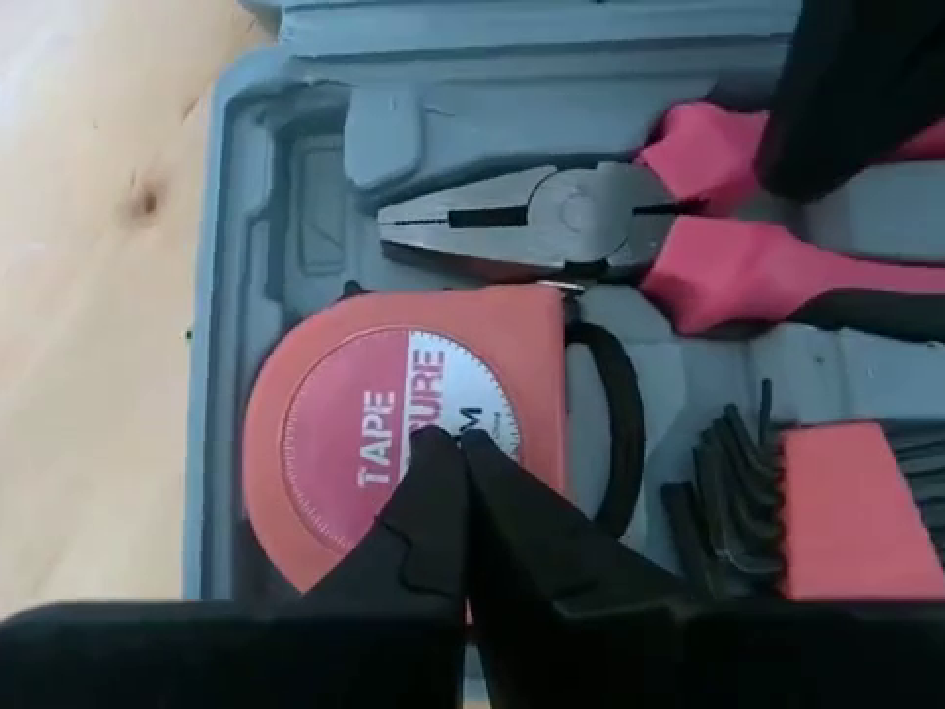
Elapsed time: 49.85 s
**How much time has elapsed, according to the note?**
The elapsed time is 49.85 seconds.

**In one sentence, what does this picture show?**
It shows a black gripper over an open grey toolbox containing a tape measure, pliers and hex keys.

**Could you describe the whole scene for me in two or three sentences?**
An open grey plastic tool case sits on a light wooden surface, holding a reddish-orange tape measure, a pair of pliers with pink-red and black handles, and a set of dark hex keys in a red holder. Black gripper fingers reach in from the bottom of the view, over the tape measure. Another dark object blocks part of the upper right corner.

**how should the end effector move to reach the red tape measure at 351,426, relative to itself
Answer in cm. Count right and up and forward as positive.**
-1.8, 0.9, -0.1

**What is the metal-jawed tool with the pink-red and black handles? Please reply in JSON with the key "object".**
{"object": "pliers"}

